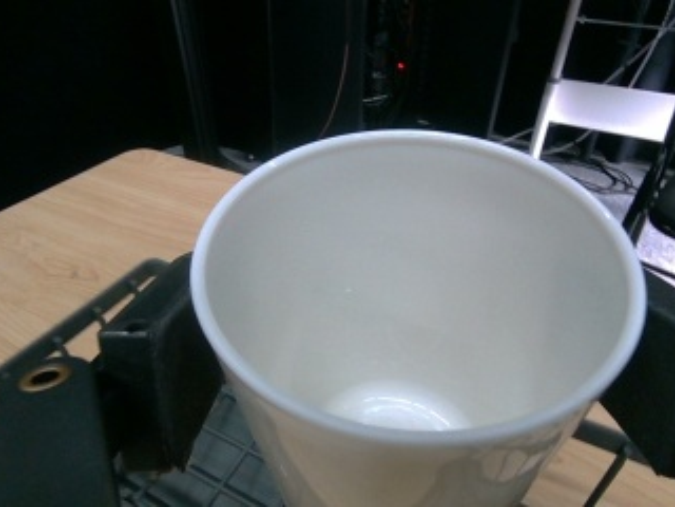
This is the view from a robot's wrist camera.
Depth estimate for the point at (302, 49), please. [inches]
51.2 inches
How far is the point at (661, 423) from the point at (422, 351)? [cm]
7.3 centimeters
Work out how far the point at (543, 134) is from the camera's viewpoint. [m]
1.634 meters
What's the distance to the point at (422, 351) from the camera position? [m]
0.138 meters
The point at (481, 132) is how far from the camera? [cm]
159.2 centimeters
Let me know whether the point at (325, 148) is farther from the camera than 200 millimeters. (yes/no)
no
